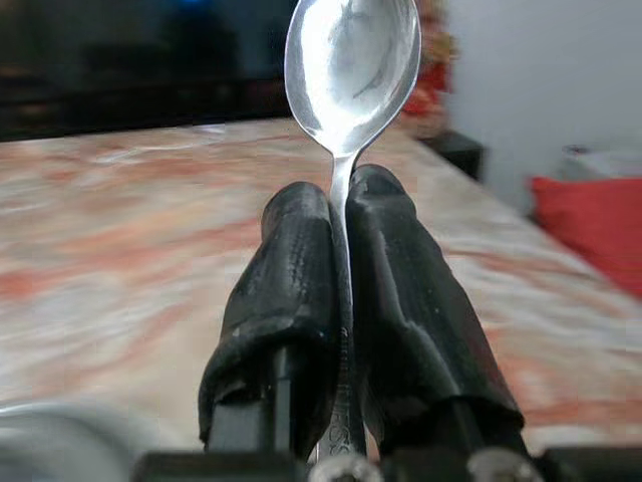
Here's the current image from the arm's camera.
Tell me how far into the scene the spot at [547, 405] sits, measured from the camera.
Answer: 9 in
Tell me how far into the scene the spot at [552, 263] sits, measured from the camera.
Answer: 14 in
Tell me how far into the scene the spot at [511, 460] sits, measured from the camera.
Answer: 2 in
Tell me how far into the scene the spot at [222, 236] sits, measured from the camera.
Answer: 15 in
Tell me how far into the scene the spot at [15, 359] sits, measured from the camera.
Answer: 10 in
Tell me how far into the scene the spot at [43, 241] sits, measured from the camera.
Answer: 15 in
